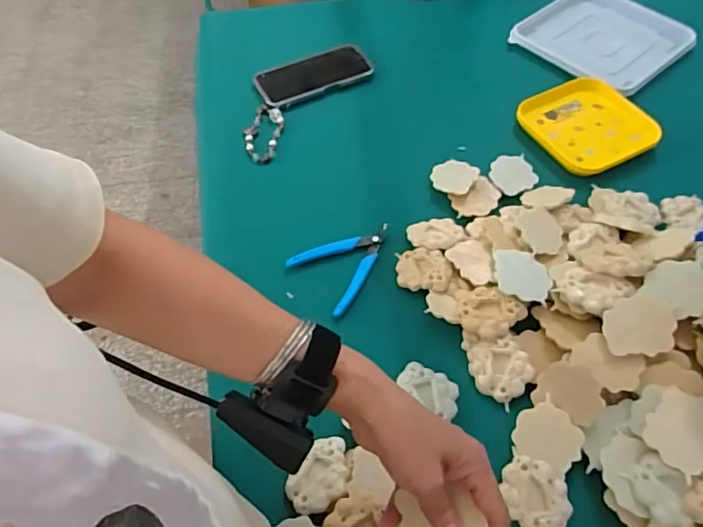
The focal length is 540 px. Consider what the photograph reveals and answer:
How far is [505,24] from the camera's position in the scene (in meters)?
0.834

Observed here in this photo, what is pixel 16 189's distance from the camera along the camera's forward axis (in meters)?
0.228

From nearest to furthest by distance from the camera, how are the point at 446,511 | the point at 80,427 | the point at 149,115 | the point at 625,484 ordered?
1. the point at 80,427
2. the point at 446,511
3. the point at 625,484
4. the point at 149,115

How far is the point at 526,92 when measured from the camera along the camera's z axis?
2.504 ft

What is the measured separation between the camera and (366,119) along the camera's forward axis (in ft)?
2.454

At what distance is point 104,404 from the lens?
185mm

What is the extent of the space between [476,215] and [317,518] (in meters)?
0.373

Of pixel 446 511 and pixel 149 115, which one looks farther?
pixel 149 115

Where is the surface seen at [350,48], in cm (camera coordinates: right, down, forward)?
(-0.2, -32.6, 81.2)

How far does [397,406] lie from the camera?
1.116ft

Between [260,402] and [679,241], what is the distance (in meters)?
0.452

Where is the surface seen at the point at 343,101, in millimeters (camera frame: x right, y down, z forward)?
(-12, -233, 771)

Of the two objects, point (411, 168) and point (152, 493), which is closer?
point (152, 493)

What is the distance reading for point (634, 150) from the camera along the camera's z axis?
679mm

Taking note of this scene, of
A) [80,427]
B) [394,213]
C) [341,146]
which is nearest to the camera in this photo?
[80,427]

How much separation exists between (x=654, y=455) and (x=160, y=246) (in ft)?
1.399

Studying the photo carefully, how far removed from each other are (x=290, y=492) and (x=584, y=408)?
271 mm

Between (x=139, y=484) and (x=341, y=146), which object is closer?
(x=139, y=484)

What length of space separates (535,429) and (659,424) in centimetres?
10.0

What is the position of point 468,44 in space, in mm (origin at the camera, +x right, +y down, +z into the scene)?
(178, -333, 817)

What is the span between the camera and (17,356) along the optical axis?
16.0 centimetres

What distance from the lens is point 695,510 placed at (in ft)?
1.364

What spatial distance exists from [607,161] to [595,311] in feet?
0.812
